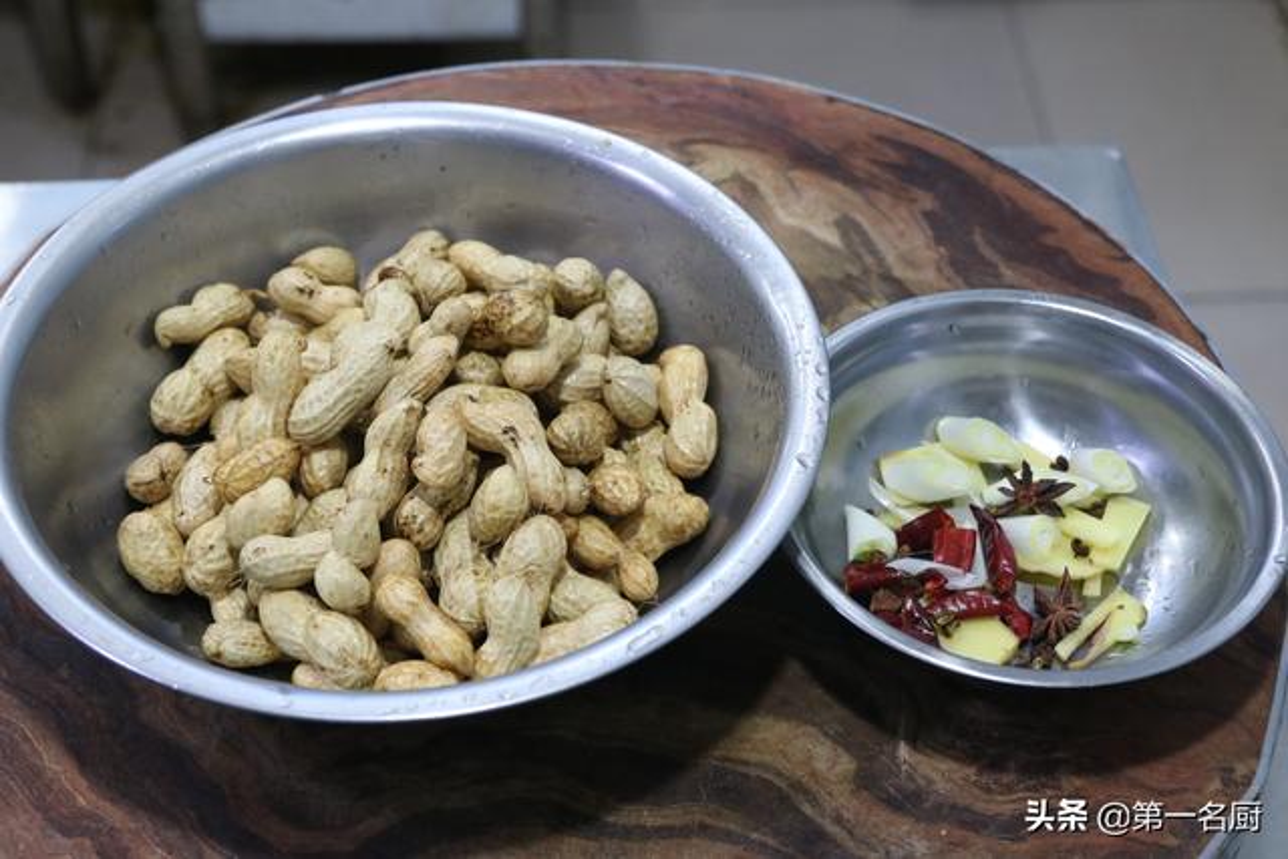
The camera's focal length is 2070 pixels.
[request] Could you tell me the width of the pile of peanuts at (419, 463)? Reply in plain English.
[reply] About 19.5 centimeters.
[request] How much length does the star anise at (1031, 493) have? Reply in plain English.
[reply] I make the star anise at (1031, 493) about 2.9 centimeters.
